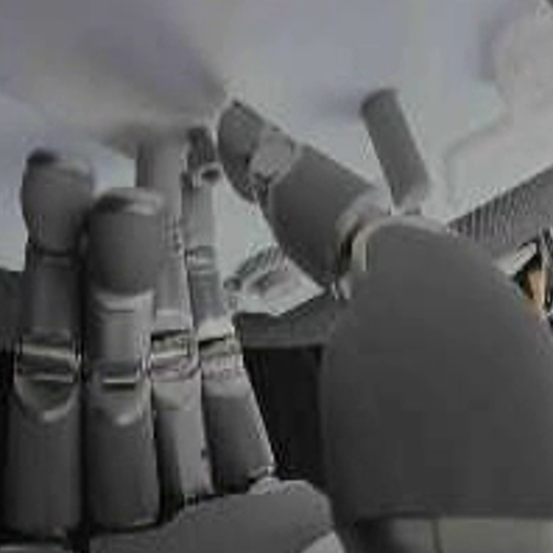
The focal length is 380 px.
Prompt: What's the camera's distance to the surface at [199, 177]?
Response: 12.5 cm

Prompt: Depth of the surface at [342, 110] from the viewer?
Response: 14.9 cm

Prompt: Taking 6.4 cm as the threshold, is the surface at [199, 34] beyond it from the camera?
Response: yes

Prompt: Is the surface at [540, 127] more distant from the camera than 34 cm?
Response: no

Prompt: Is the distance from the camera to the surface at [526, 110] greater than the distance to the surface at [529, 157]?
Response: no

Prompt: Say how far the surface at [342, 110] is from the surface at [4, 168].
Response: 13.7 cm

